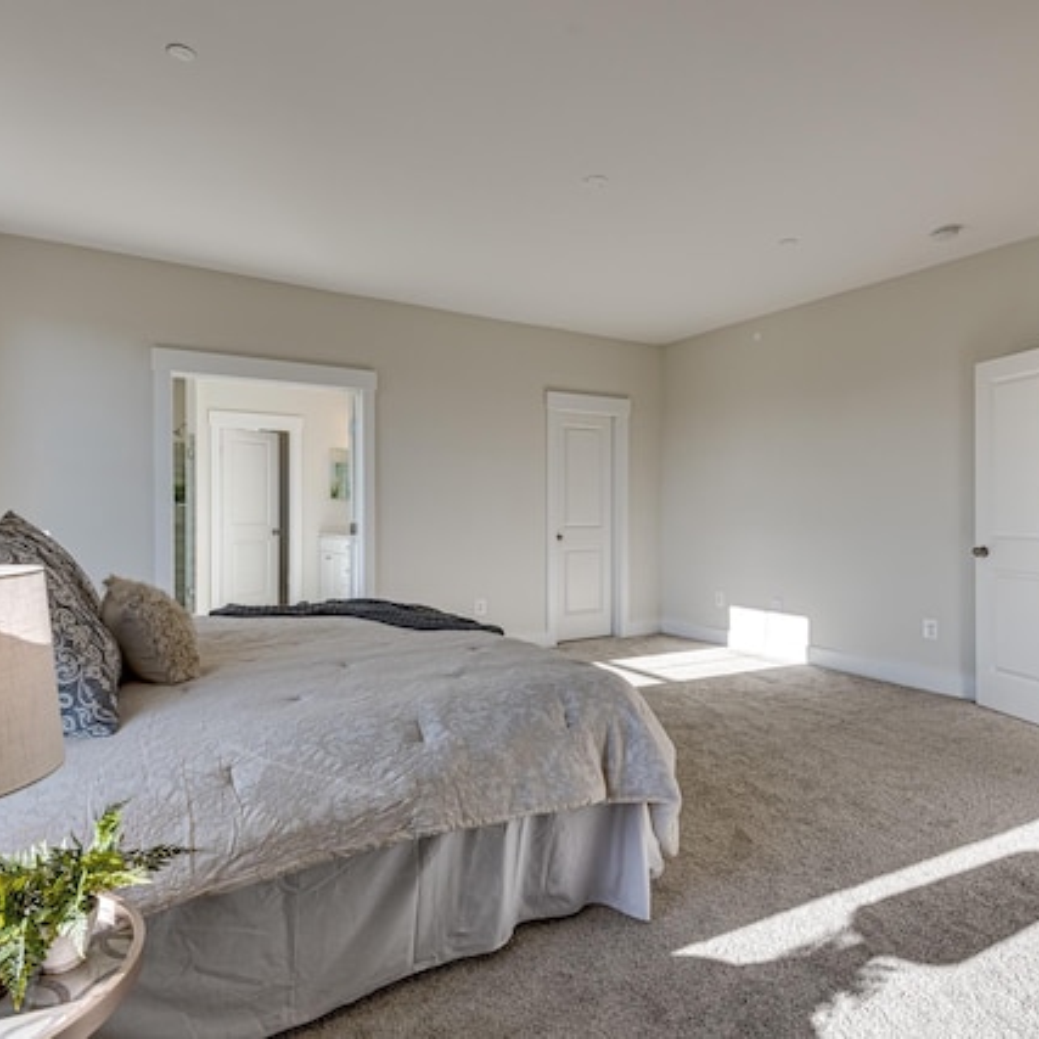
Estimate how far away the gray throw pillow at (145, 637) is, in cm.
198.1
